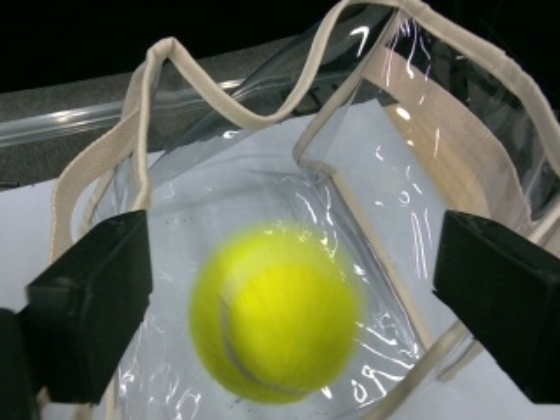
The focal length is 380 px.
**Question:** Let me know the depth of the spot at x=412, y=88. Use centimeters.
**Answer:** 27.6 centimeters

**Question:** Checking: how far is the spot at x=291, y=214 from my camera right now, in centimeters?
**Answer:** 36.2 centimeters

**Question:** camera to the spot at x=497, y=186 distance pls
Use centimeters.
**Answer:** 23.1 centimeters

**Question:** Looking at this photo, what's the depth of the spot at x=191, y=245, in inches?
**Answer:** 13.2 inches

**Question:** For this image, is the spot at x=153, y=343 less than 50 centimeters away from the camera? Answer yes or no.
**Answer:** Yes

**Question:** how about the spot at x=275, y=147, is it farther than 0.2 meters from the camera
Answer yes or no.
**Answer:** Yes

